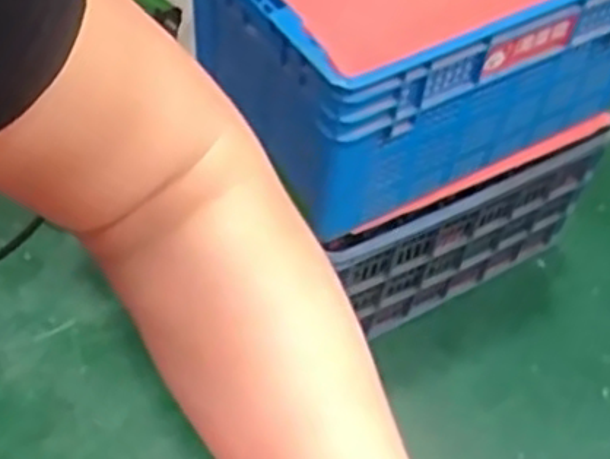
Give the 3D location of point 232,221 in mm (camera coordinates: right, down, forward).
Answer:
(-24, -3, 315)

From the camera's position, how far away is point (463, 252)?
4.700 feet

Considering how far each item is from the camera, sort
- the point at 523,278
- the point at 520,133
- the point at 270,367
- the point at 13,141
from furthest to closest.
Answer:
the point at 523,278, the point at 520,133, the point at 270,367, the point at 13,141

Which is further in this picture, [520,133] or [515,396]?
[515,396]

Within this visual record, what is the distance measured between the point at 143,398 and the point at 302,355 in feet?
3.788

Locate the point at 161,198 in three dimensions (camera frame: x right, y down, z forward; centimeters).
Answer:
(-4.8, -1.0, 31.0)

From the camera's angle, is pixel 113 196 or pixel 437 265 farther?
pixel 437 265

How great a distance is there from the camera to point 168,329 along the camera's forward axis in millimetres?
332

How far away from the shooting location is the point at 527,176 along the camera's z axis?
136.6cm

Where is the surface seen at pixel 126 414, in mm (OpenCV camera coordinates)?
(-264, 272, 1401)

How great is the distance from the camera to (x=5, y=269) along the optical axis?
1480 mm

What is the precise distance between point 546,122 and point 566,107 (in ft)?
0.111

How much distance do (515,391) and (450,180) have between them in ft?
1.233

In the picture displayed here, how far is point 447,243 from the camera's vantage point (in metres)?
1.398

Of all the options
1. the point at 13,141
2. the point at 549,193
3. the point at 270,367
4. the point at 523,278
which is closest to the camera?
the point at 13,141

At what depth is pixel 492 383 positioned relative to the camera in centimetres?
147.3

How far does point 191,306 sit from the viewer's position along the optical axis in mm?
319

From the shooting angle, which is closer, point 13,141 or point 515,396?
point 13,141

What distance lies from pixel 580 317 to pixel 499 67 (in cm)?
54.9

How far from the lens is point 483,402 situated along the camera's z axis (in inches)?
57.04

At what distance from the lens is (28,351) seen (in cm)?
141.6

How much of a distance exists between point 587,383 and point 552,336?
0.087 m

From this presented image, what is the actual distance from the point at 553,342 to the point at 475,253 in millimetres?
196
